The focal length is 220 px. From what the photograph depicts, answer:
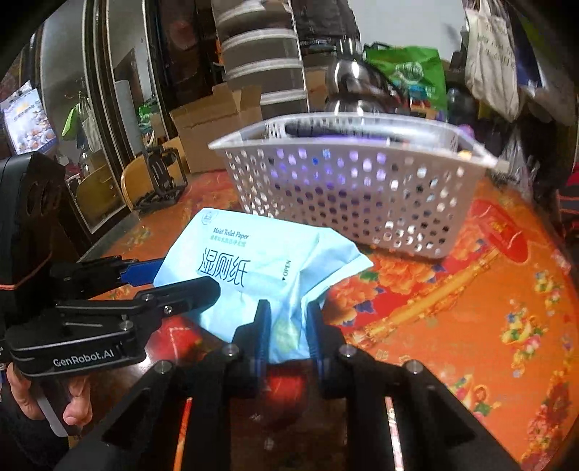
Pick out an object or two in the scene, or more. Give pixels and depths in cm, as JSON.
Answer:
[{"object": "basket", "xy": [362, 203], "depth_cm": 19.5}]

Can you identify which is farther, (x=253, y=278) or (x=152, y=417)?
(x=253, y=278)

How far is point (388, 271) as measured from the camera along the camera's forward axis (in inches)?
8.47

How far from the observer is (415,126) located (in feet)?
0.881

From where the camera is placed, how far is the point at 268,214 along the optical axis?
0.889ft

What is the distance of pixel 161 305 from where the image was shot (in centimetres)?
10.4

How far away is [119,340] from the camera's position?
69mm

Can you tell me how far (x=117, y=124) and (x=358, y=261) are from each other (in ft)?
3.301

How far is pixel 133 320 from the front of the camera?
0.270 feet

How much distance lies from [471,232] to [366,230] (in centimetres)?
17.6

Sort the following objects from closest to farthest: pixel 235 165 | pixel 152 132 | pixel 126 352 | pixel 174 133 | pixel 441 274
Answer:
pixel 126 352 < pixel 441 274 < pixel 235 165 < pixel 174 133 < pixel 152 132

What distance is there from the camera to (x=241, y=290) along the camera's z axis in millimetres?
135

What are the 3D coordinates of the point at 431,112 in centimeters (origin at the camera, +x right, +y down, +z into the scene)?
(64.0, -60.2, 68.7)

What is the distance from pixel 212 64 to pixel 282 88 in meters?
0.818

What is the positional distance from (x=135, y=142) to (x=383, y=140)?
1467 mm

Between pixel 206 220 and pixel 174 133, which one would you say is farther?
pixel 174 133

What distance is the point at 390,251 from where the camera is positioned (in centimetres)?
23.6

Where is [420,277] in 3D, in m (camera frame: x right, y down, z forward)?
(0.139, 0.030, 0.200)
